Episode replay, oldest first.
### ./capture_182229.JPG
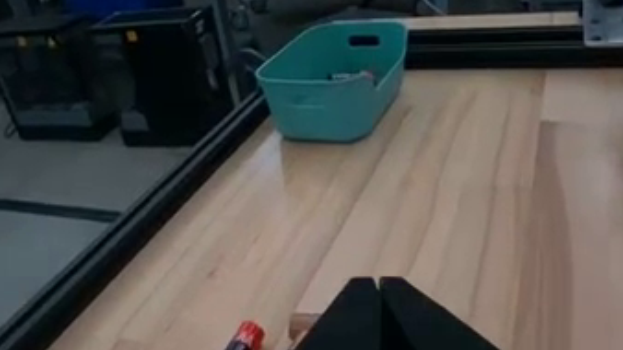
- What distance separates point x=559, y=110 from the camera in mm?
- 501 mm
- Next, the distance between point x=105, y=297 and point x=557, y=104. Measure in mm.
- 392 mm
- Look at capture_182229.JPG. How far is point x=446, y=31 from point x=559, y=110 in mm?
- 192 mm
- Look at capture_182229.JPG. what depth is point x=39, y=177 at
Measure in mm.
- 2490 mm
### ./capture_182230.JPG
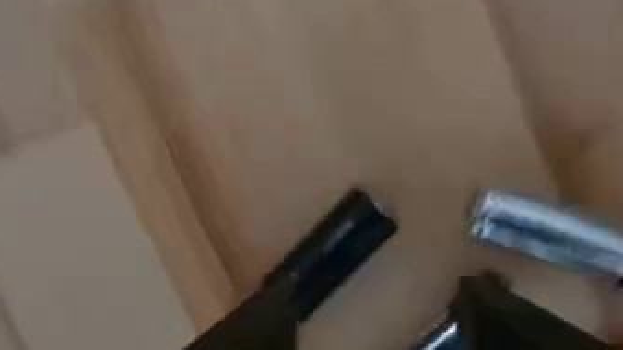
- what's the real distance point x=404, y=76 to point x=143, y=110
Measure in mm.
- 61 mm
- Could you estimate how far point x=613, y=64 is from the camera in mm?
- 130 mm
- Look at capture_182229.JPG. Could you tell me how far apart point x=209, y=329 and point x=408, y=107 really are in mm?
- 302 mm
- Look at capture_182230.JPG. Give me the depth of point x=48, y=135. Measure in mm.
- 142 mm
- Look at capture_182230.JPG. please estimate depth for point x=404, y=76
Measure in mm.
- 134 mm
